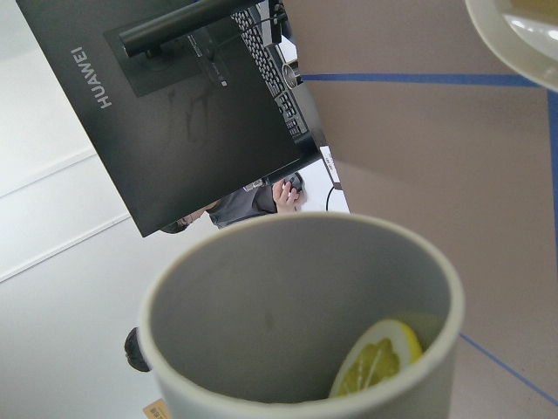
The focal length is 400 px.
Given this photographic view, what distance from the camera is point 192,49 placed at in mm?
702

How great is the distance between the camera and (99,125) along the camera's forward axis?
65.0 cm

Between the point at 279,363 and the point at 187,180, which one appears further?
the point at 187,180

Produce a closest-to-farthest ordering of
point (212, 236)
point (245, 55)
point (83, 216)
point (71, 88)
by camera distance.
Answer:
point (212, 236), point (71, 88), point (245, 55), point (83, 216)

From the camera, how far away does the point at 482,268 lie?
1.600ft

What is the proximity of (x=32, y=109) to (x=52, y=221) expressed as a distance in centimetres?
59.8

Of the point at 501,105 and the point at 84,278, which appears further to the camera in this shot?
the point at 84,278

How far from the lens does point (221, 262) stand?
0.137 metres

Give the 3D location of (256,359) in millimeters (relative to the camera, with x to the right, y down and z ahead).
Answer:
(-8, 55, 146)

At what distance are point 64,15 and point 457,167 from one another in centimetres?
64.0

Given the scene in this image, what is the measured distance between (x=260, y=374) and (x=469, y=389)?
0.672 m

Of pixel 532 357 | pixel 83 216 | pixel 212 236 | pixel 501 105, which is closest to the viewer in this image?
pixel 212 236

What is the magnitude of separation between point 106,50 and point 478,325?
70.8cm

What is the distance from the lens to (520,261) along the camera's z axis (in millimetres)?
426

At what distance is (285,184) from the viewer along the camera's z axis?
50.13 inches

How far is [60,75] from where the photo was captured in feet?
2.107

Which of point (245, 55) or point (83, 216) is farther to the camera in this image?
point (83, 216)

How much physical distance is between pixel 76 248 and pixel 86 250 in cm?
5.6

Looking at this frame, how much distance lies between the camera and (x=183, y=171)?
2.244 feet

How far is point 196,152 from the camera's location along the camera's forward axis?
69.2 cm

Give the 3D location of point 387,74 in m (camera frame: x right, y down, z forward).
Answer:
(0.124, -0.155, 0.467)

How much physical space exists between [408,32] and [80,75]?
0.512 metres

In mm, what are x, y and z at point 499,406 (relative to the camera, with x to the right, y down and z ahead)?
(336, 304, 616)
